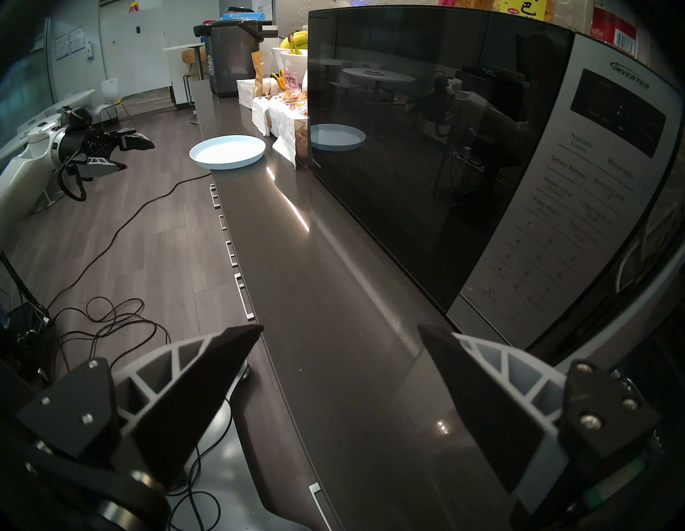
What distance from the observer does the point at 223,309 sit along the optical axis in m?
1.295

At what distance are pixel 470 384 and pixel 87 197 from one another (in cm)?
306.0

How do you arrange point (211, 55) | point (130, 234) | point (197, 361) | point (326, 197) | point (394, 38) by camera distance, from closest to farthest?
point (197, 361) → point (394, 38) → point (326, 197) → point (211, 55) → point (130, 234)

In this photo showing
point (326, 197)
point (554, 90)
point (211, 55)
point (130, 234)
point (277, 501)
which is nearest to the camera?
point (554, 90)

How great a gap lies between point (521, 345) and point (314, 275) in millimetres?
252

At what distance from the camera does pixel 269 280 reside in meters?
0.349

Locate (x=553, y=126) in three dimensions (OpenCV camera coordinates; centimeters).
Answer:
(14.4, -8.9, 14.8)

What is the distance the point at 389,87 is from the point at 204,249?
1.602m

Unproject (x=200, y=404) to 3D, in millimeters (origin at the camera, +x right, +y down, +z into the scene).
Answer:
(-42, 44, 72)

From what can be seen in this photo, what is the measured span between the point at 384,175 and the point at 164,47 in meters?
5.186

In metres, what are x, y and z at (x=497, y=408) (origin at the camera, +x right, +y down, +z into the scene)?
(0.043, 0.041, 0.064)

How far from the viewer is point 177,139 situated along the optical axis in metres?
2.875

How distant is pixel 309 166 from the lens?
55.4 centimetres

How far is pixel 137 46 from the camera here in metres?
3.098

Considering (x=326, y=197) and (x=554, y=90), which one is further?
(x=326, y=197)

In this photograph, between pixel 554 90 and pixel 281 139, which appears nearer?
pixel 554 90

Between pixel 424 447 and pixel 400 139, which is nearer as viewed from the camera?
pixel 424 447

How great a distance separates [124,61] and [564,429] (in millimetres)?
5652

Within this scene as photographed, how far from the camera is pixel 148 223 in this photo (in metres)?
1.744

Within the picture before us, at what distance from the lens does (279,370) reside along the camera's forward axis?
26.3 cm

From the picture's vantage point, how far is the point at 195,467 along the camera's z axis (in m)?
0.731

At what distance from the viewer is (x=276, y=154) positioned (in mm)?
646

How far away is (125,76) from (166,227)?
3.894 meters
